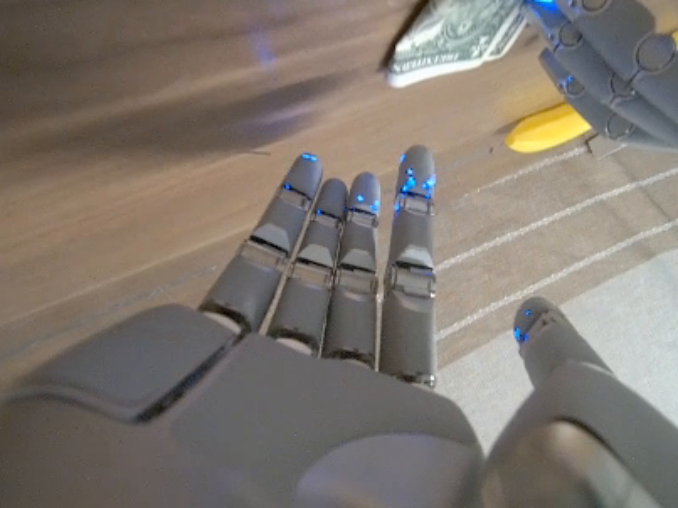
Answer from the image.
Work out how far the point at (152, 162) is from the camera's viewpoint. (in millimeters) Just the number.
171

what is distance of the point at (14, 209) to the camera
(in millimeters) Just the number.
165

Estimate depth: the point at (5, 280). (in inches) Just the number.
8.9

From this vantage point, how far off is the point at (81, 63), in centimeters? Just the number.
11.3

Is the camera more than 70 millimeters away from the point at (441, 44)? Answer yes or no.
yes

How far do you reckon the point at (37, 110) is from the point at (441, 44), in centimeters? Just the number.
14.6

